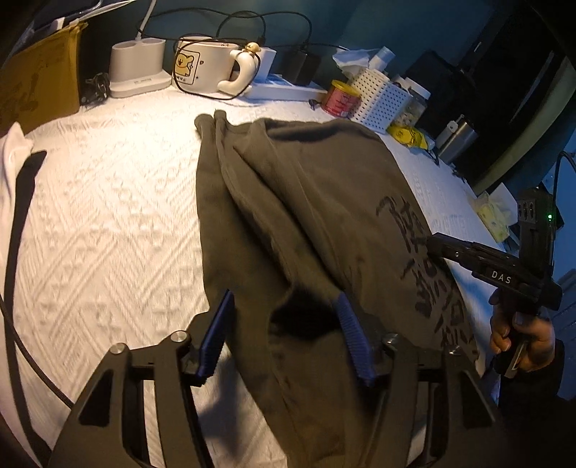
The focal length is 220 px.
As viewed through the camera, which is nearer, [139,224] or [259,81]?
[139,224]

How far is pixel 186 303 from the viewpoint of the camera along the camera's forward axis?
0.118 m

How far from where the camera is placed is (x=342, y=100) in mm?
330

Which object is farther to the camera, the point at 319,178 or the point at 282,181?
the point at 319,178

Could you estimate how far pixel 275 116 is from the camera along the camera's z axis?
277 mm

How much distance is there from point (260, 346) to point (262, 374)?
0.016m

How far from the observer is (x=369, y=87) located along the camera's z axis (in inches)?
12.37

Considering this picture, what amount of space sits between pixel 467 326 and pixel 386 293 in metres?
0.154

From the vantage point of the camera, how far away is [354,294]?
138 millimetres

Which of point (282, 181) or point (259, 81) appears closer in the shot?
point (282, 181)

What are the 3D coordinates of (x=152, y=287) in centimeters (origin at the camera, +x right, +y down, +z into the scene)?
(-8.1, 3.1, 11.4)

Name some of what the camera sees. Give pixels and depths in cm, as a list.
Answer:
- olive-green garment (309,223): 14.7 cm
- bear mug (205,66): 22.1 cm
- white quilted cover (107,223): 11.9 cm

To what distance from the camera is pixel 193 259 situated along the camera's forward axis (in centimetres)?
13.4

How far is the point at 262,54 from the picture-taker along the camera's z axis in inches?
9.60

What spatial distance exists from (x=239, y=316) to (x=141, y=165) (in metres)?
0.151

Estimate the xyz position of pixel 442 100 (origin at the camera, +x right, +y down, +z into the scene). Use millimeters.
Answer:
(507, -444, 481)

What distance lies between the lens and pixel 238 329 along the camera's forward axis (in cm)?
11.6

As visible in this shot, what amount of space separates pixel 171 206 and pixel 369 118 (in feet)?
1.246
